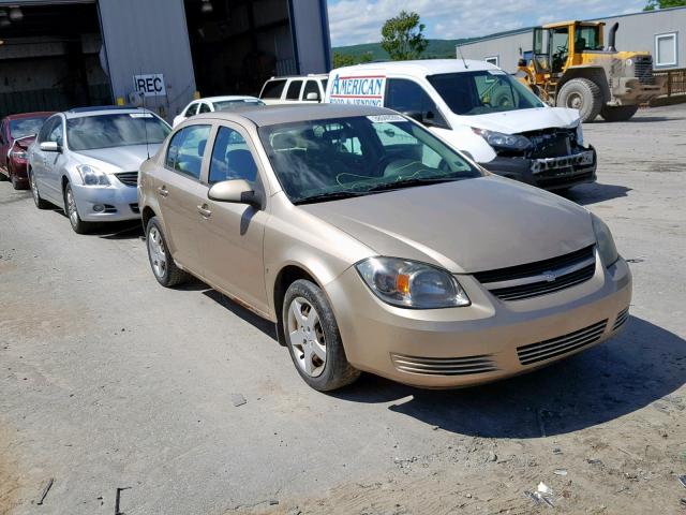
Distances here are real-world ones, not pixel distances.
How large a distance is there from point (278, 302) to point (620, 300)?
2020 mm

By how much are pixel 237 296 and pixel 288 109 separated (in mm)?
1460

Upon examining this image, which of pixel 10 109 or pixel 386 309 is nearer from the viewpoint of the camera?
pixel 386 309

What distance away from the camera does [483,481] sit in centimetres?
334

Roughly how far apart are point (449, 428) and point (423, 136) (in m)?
2.49

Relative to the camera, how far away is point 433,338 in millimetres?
3607

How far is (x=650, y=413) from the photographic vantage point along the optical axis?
382cm

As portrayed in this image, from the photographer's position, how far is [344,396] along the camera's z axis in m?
4.31

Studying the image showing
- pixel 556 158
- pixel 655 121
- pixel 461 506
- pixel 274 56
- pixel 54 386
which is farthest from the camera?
pixel 274 56

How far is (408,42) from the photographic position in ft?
176

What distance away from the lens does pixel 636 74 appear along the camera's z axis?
20.8 meters

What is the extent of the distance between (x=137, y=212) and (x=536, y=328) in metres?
6.93

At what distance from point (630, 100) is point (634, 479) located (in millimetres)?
19720

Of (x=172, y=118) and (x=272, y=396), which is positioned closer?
(x=272, y=396)

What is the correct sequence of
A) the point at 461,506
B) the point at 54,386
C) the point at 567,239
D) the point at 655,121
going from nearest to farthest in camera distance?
the point at 461,506 < the point at 567,239 < the point at 54,386 < the point at 655,121

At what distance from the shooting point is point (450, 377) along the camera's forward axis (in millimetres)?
3684

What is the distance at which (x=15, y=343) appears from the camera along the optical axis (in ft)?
18.7

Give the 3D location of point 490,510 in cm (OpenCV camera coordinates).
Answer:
(63, 108, 312)

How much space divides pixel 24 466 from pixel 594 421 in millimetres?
2968

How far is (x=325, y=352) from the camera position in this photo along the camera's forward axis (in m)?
4.18

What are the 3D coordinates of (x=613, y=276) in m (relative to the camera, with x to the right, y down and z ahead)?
(1.51, 0.10, 4.09)

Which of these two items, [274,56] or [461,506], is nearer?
[461,506]

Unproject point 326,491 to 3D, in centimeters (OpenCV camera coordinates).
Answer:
(-8, 108, 336)
